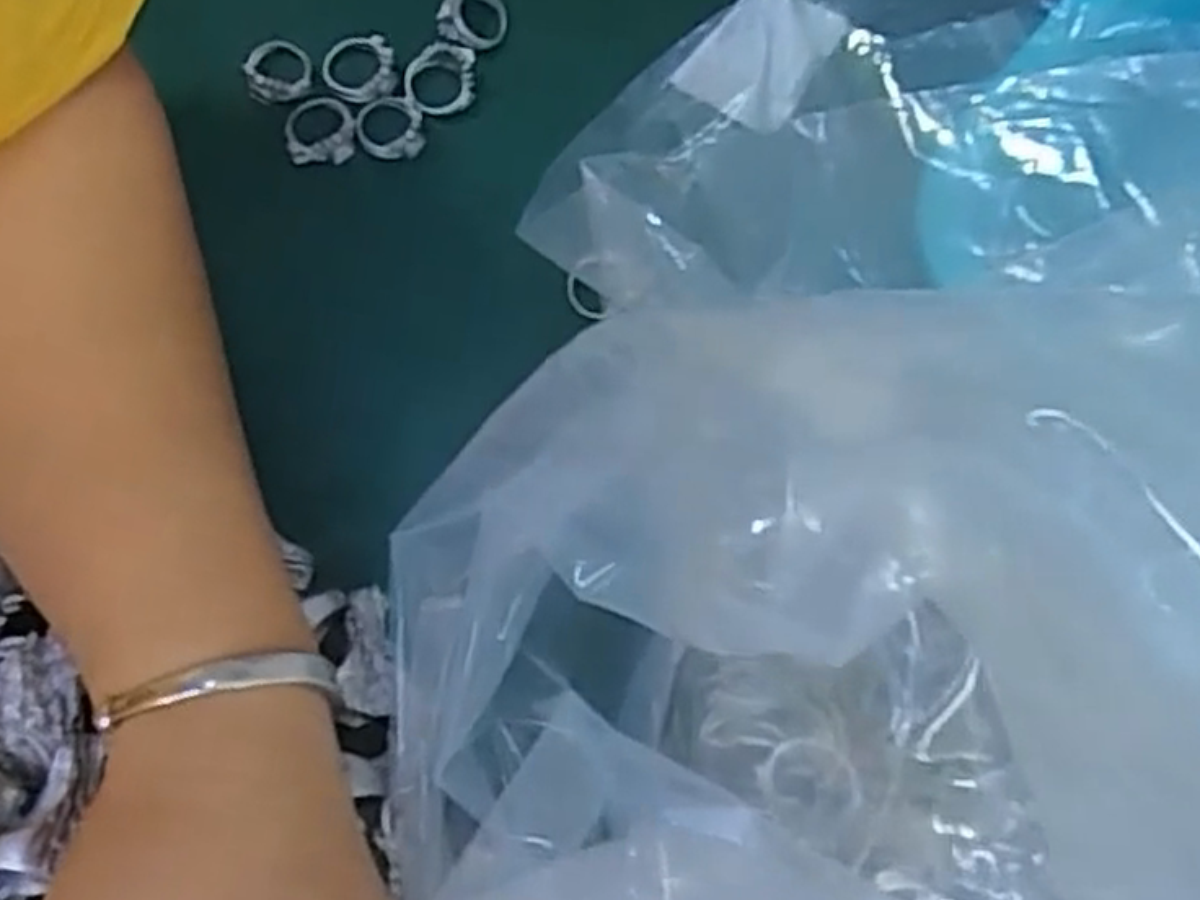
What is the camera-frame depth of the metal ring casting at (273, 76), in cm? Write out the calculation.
Edge pixels: (241, 69), (314, 69)
True span across the view ≈ 2.3 cm
Span in the image = 314 - 241 = 73 px
Focal length ≈ 1140 px
Distance from the camera = focal length * true span / span in the image = 1140 * 2.3 / 73 = 35.9 cm
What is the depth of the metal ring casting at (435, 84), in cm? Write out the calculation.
Edge pixels: (440, 40), (439, 119)
True span across the view ≈ 2.6 cm
Span in the image = sqrt((440 - 439)^2 + (119 - 40)^2) = 79 px
Distance from the camera = focal length * true span / span in the image = 1140 * 2.6 / 79 = 37.5 cm
